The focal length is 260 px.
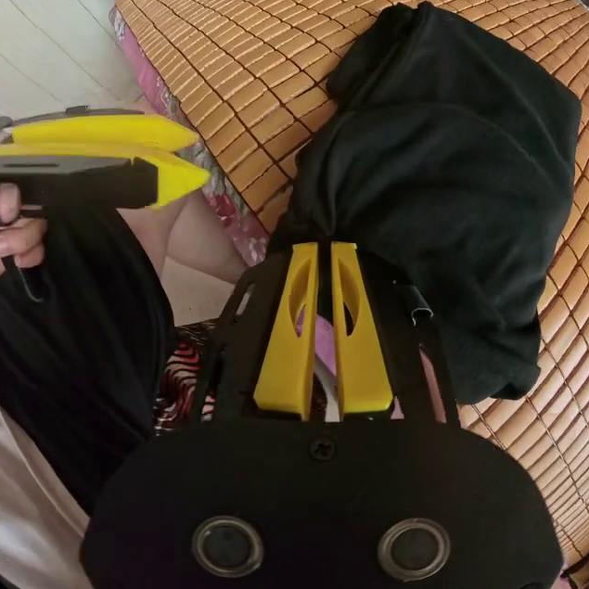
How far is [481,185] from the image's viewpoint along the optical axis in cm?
12.4

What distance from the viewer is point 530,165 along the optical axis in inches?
4.62

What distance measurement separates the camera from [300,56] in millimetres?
190

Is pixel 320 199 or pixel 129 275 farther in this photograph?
pixel 129 275

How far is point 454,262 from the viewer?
0.134 meters

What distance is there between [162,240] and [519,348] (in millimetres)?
361

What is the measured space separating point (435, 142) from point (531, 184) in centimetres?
8.0

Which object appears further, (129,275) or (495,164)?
(129,275)

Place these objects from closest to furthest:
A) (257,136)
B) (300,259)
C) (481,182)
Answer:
(300,259) → (481,182) → (257,136)

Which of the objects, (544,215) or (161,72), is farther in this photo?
(161,72)

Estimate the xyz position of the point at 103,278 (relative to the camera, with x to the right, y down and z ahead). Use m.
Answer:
(-0.168, -0.006, 0.197)

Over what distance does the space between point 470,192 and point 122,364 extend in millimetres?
301

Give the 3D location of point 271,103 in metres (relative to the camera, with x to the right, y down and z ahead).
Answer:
(-0.026, -0.173, 0.196)

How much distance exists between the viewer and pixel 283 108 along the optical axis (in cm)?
19.4

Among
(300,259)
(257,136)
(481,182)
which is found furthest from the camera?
(257,136)

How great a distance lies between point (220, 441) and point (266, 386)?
19 mm

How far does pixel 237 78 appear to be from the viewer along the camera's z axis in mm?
204

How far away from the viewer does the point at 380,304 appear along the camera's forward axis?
8.4cm

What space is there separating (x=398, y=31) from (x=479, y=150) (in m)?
0.152

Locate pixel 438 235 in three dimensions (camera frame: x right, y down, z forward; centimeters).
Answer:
(8.4, -3.2, 13.3)

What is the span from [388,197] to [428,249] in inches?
1.54

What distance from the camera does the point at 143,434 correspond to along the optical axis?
215 mm

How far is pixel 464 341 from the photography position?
0.131 metres
